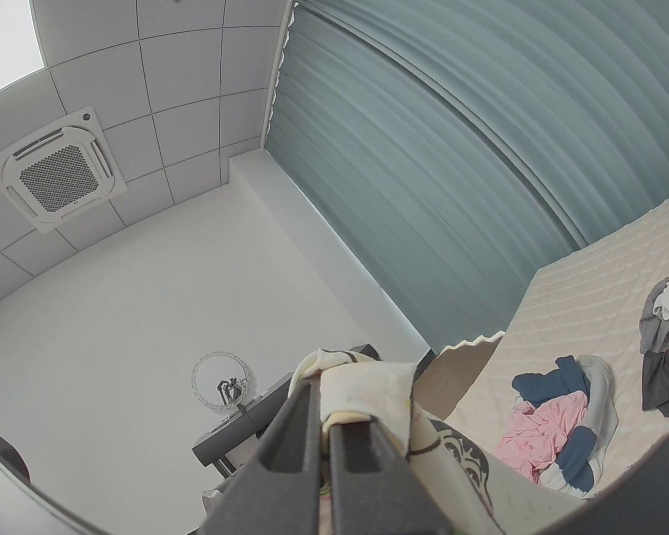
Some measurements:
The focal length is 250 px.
Find the depth of the surface at (174, 124). Say it as you would aloud.
=> One hundred sixty-four centimetres
Report the depth value at the surface at (391, 281). Say it as you would aloud.
=> Two hundred twenty-six centimetres
How far away does the surface at (484, 441) sit from the point where this was shot? Say it as you would aloud.
=> Fifty-seven centimetres
Tell me how far into the scene the surface at (517, 262) sits, measured from the camera. Say it as you would aloud.
=> One hundred thirty-two centimetres
